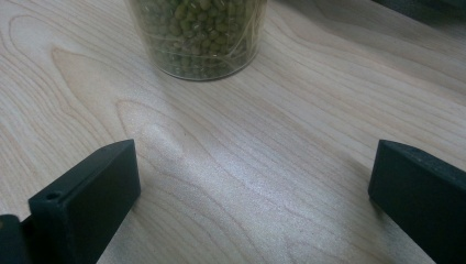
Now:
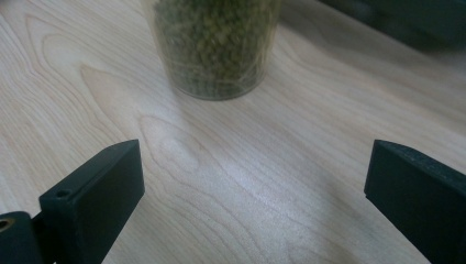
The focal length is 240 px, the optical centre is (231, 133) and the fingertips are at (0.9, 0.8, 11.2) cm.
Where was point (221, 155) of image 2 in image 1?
[209, 141]
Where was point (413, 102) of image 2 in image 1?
[423, 78]
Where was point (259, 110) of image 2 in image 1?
[252, 91]
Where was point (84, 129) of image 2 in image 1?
[54, 116]
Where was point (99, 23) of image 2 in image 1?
[73, 3]
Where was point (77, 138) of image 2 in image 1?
[45, 126]
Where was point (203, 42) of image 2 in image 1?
[182, 7]
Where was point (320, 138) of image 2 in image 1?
[320, 119]
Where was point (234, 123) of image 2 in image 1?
[224, 106]
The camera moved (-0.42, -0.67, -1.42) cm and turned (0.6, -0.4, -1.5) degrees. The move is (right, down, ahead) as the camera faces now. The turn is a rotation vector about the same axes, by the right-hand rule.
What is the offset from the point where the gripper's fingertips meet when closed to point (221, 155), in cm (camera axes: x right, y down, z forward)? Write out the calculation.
Same point in image 1: (209, 141)
Lens distortion: small
With the camera's turn undone = (209, 141) rotated by (-0.6, 0.4, 1.5) degrees = (210, 143)
Disparity in y = 143 - 155 = -12 px
Pixels from centre = 143 - 133 = 10 px
Depth = (focal length · move down - pixels from centre · move ahead) / disparity = (240 · (-0.67) - 10 · (-1.42)) / (-12) = (-160.8 - (-14.2)) / (-12) = -146.6 / (-12) = 12.2 cm
Right of the camera = (x - centre x) · depth / focal length = (221 - 231) · 12.2 / 240 = -0.5 cm
Down from the camera = (y - centre y) · depth / focal length = (155 - 133) · 12.2 / 240 = 1.1 cm
From the fingertips = (right, down, depth) - fingertips = (-0.5, 1.1, 12.2) - (0.9, 0.8, 11.2) = (-1.4, 0.3, 1.0) cm
If I closed now, would that point be between the fingertips? maybe
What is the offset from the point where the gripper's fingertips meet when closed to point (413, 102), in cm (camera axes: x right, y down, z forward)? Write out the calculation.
Same point in image 1: (423, 78)
Lens distortion: small
With the camera's turn undone = (423, 78) rotated by (-0.6, 0.4, 1.5) degrees = (427, 85)
Disparity in y = 85 - 102 = -17 px
Pixels from centre = 85 - 133 = -48 px
Depth = (focal length · move down - pixels from centre · move ahead) / disparity = (240 · (-0.67) - (-48) · (-1.42)) / (-17) = (-160.8 - 68.16) / (-17) = -228.96 / (-17) = 13.5 cm
Right of the camera ≈ 10.4 cm
Down from the camera ≈ -1.7 cm
From the fingertips = (right, down, depth) - fingertips = (10.4, -1.7, 13.5) - (0.9, 0.8, 11.2) = (9.5, -2.5, 2.3) cm
If I closed now, would that point be between the fingertips? no
